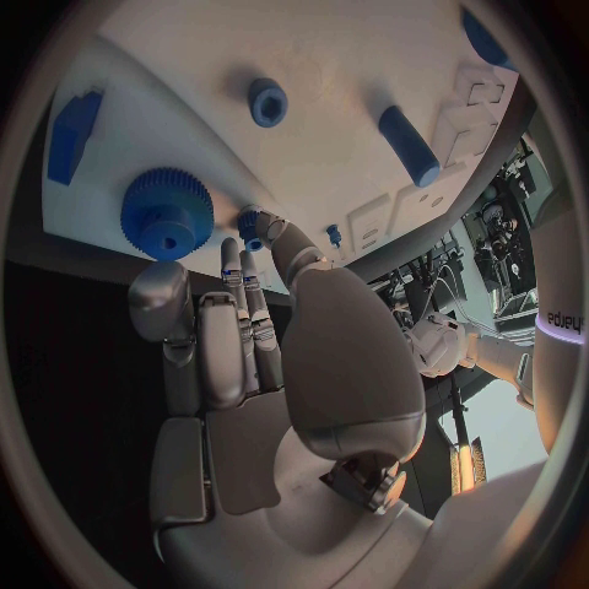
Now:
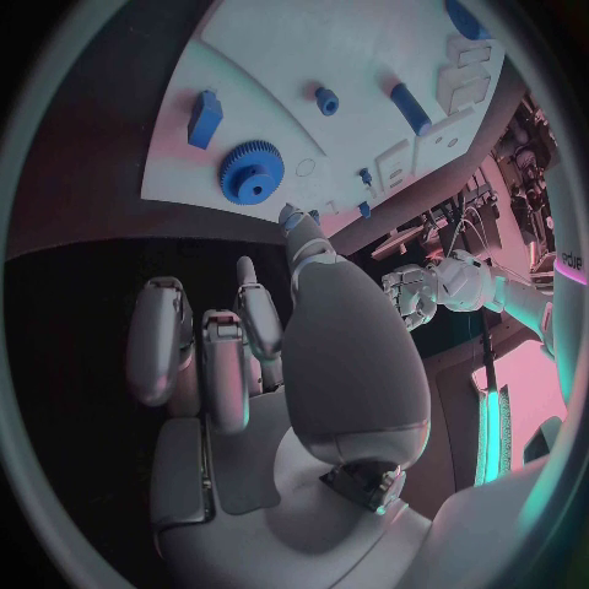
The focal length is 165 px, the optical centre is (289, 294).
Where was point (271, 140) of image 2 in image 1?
[191, 170]
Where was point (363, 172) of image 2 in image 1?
[332, 229]
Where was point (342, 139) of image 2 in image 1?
[303, 181]
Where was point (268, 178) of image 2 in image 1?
[183, 228]
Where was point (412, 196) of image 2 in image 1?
[383, 257]
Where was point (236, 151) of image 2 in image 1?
[138, 181]
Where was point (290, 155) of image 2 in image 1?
[224, 195]
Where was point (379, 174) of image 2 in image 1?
[351, 234]
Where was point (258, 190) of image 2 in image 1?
[171, 243]
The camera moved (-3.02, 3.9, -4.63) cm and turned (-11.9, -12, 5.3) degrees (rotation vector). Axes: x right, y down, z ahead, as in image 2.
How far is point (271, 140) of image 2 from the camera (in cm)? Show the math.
In image 1: (191, 170)
Lens distortion: too large to triangulate
Depth ≈ 11.8 cm
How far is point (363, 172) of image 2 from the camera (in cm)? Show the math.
In image 1: (332, 229)
Lens distortion: too large to triangulate
Depth ≈ 19.7 cm
